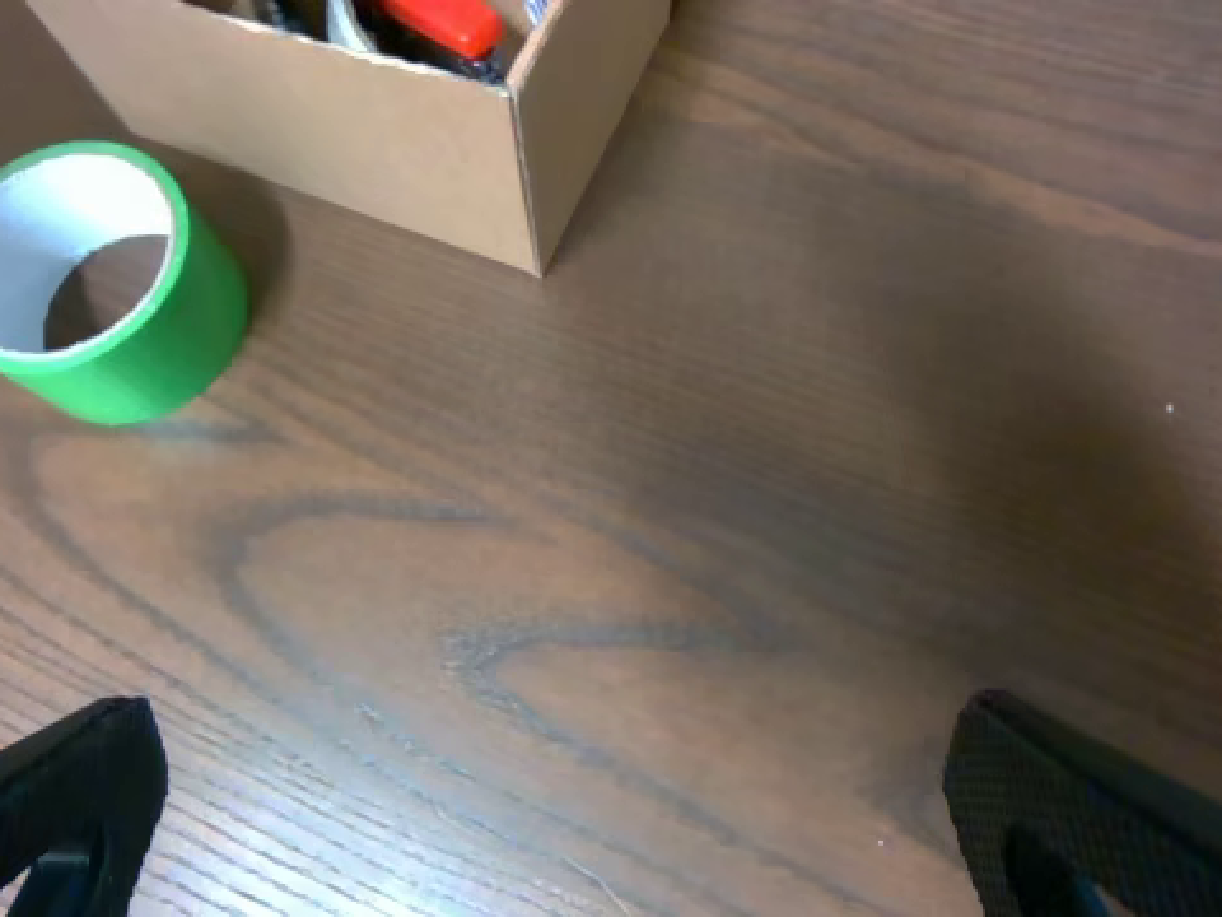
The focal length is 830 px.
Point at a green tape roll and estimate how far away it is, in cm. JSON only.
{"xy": [85, 194], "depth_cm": 30.3}
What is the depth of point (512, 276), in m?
0.315
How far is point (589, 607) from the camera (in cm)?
27.5
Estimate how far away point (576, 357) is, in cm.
30.3
